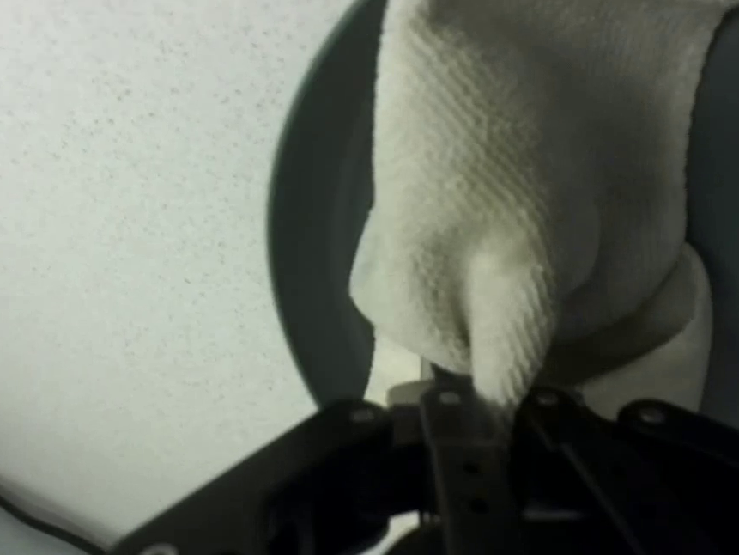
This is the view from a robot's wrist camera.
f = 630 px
distance camera to the soft off-white fabric cloth near (528, 151):
13.7 centimetres
